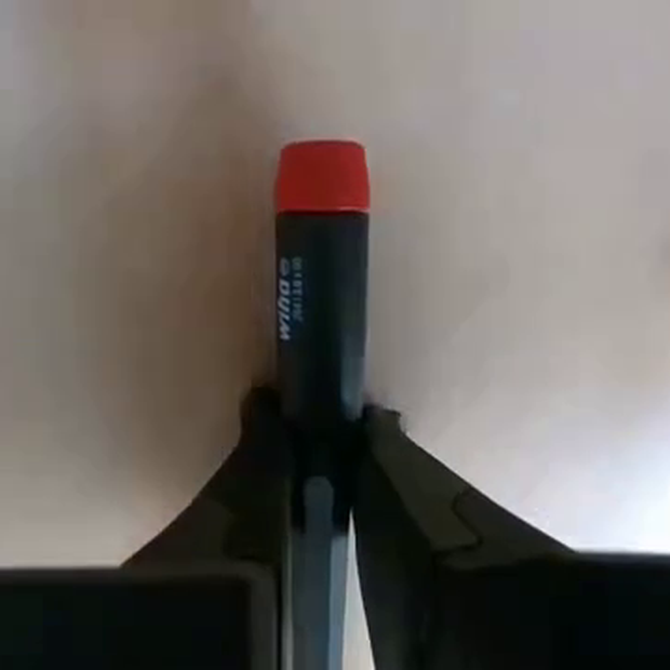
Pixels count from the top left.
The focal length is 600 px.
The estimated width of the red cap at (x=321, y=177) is 1.2 cm.
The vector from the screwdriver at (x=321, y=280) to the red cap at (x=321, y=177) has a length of 1.4 cm.
